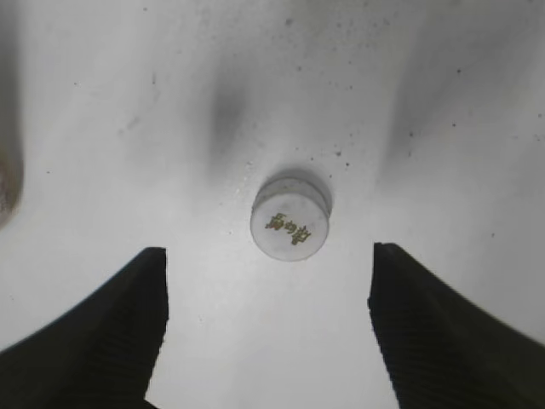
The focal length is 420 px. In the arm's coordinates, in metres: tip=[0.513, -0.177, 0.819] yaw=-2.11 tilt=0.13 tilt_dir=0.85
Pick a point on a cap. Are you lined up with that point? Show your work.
Cap: at (290, 223)
Where the gripper would land: (279, 227)
Offset right in the picture: about 0.004 m
Offset up in the picture: about 0.001 m
Picture right, in the arm's axes = (cos(yaw), sin(yaw)) = (cos(-2.11), sin(-2.11)) = (-0.513, -0.858)
Picture up, in the arm's axes = (-sin(yaw), cos(yaw)) = (0.858, -0.513)
Move = offset right * picture right + offset up * picture up = 0.004 * (-0.513, -0.858) + 0.001 * (0.858, -0.513) = (-0.001, -0.004) m
New position = tip + move = (0.513, -0.177) + (-0.001, -0.004) = (0.512, -0.181) m
Distance to move = sqrt((-0.001)^2 + (-0.004)^2) = 0.004 m
Lined up (within 0.02 m)? 0.004 < 0.02, so yes
